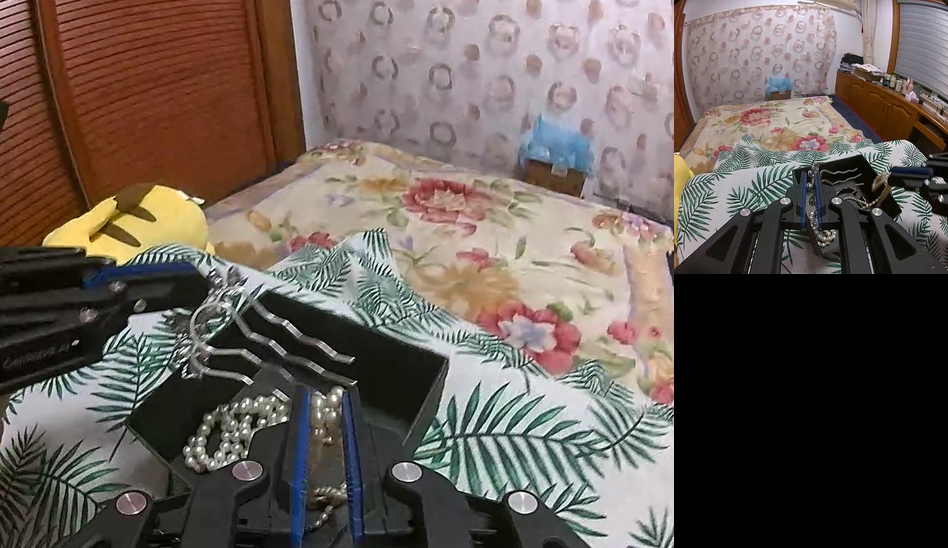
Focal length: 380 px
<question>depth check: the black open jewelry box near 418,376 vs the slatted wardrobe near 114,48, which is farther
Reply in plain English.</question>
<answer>That would be the slatted wardrobe.</answer>
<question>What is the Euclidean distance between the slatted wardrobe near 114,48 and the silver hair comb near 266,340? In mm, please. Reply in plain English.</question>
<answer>913 mm or so.</answer>
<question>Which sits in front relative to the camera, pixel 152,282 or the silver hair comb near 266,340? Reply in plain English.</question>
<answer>Going with pixel 152,282.</answer>
